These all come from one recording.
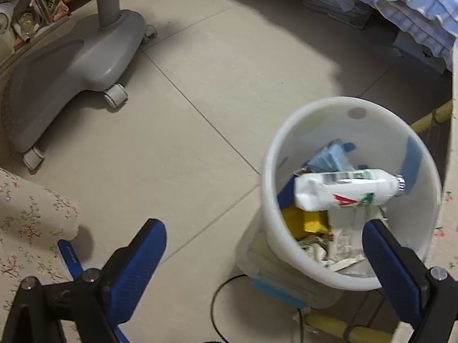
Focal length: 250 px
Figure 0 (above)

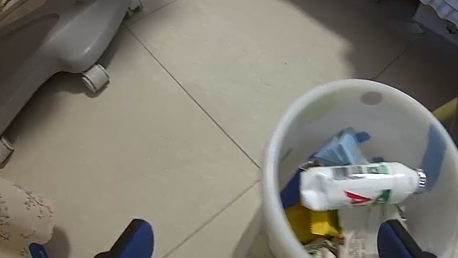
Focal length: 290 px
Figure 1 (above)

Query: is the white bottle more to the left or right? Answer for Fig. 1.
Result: Right.
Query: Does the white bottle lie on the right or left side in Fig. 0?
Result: Right.
